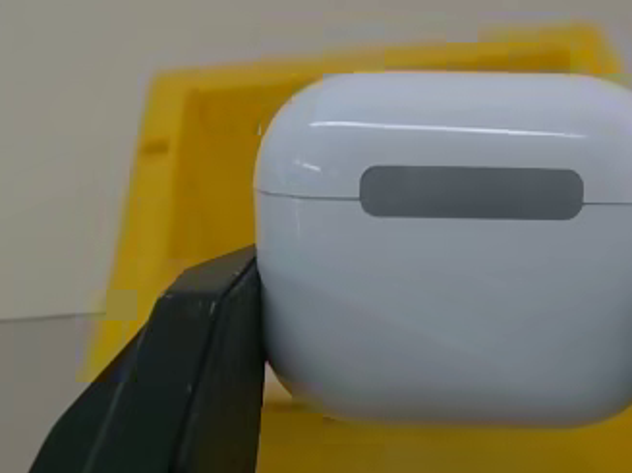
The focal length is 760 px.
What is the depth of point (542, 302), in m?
0.09
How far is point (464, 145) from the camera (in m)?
0.08
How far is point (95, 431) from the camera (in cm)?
6.4
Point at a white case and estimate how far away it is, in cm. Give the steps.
Pixel: (466, 248)
Edges: (463, 421), (472, 74)
Size in the image = sqrt((472 - 463)^2 + (421 - 74)^2) = 347 px
True size ≈ 4.1 cm
Depth = focal length * true size / size in the image = 760 * 4.1 / 347 = 9.0 cm
